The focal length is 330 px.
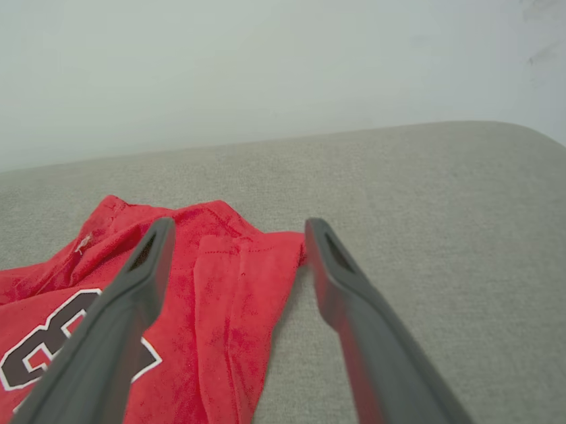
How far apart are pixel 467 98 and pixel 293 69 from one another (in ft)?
1.009

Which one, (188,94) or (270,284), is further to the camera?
(188,94)

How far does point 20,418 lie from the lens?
0.048m

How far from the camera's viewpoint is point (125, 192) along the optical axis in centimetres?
36.3

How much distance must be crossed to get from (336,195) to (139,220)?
19.4cm

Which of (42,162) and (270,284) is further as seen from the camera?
(42,162)

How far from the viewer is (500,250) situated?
277 mm

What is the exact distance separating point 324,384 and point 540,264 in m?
0.188

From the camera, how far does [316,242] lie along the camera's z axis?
9.8 cm

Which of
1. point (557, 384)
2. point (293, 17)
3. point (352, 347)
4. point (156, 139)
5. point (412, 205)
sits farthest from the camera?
point (156, 139)

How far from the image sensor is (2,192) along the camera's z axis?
39.6 centimetres

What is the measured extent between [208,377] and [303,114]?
1.656 ft

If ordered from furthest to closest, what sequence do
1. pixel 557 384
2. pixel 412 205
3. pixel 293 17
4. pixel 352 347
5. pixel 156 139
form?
pixel 156 139
pixel 293 17
pixel 412 205
pixel 557 384
pixel 352 347

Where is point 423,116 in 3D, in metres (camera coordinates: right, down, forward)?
(0.248, -0.171, 0.623)

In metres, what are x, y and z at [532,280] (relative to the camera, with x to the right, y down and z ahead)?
(0.177, 0.049, 0.256)

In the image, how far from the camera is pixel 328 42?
1.748 ft

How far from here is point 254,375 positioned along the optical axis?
199 millimetres

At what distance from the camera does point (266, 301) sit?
0.221m

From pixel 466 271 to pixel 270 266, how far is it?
14.5 cm

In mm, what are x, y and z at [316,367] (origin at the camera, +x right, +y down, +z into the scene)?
(20, 96, 209)

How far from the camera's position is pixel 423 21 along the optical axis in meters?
0.527

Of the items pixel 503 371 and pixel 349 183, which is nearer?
pixel 503 371
